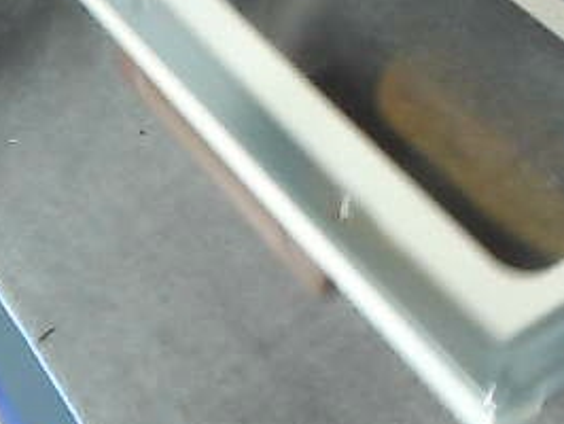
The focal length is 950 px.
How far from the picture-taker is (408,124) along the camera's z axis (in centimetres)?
40.9

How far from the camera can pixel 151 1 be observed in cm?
36.3

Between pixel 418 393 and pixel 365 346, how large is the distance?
29mm

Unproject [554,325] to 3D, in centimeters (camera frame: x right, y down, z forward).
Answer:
(8.2, 3.4, 28.5)

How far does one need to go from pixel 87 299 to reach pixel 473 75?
19.3 cm

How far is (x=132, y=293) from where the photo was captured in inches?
16.40

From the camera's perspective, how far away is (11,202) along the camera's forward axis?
1.511ft

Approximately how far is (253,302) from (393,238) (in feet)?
0.376

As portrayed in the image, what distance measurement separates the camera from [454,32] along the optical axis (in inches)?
16.68

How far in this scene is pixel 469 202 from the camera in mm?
380

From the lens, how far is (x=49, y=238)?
1.455 feet

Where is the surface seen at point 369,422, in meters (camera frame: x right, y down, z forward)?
(0.034, 0.080, 0.357)

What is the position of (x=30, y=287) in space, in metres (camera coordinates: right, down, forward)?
(-0.114, 0.034, 0.435)

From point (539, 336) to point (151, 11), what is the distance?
182mm

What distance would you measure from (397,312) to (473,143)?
0.139 m

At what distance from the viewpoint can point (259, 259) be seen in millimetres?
404

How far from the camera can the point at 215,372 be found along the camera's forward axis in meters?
0.387
